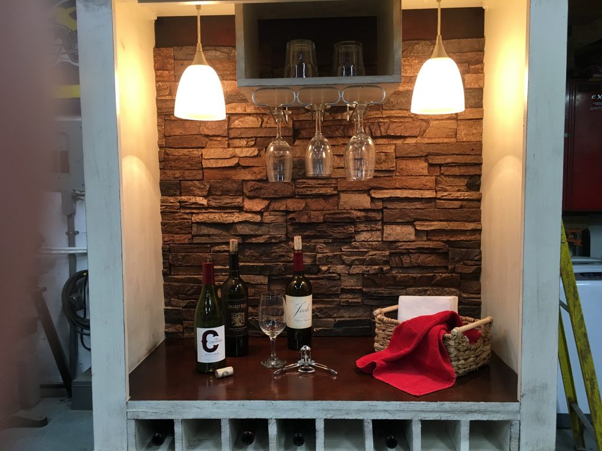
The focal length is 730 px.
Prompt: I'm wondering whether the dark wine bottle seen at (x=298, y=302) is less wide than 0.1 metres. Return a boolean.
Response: True

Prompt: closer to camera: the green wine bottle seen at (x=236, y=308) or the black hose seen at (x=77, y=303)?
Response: The green wine bottle

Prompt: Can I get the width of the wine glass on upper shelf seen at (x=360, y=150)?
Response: 0.08 metres

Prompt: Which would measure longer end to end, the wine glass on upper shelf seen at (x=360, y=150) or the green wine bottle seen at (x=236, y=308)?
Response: The green wine bottle

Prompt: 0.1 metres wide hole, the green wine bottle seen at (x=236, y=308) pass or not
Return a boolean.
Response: True

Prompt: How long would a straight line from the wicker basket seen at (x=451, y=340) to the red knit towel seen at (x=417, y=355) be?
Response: 0.10 metres

